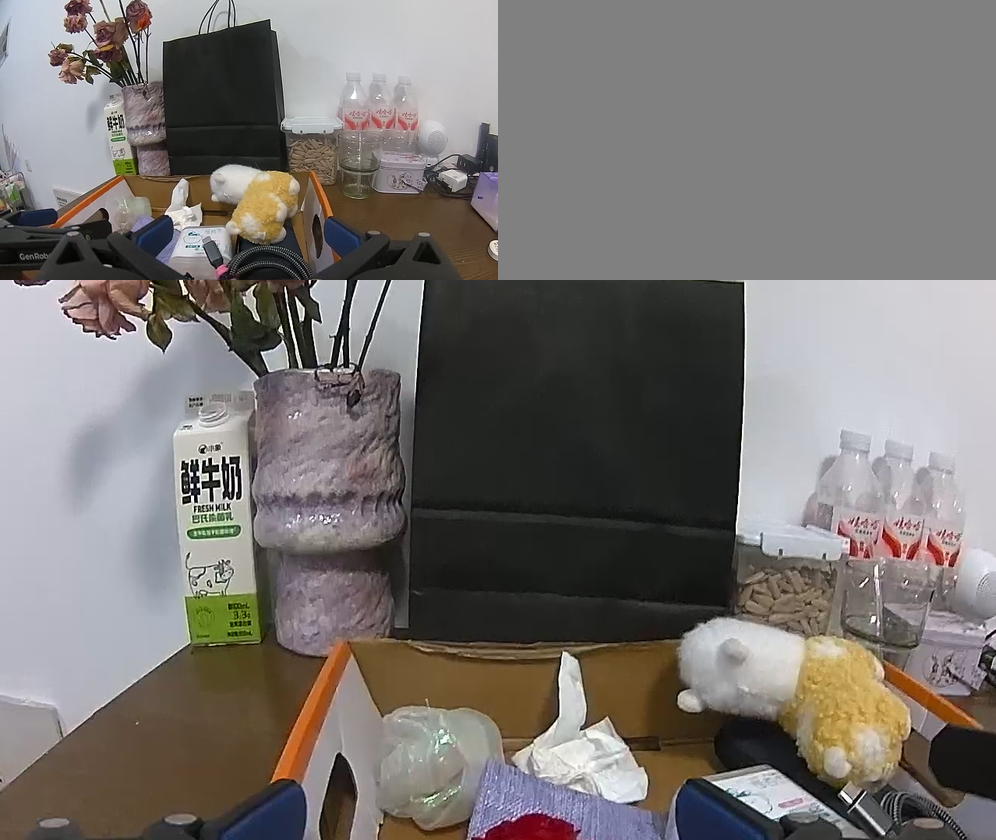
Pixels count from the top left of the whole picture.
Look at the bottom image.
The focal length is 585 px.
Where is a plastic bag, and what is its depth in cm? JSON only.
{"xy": [435, 758], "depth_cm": 25.0}
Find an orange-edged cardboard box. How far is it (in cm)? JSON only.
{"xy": [310, 720], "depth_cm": 23.1}
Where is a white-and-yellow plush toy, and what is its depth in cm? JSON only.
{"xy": [801, 704], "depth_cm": 26.5}
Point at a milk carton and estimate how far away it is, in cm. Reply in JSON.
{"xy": [217, 540], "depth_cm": 47.9}
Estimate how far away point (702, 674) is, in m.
0.29
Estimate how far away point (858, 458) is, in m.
0.46
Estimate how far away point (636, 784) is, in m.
0.29
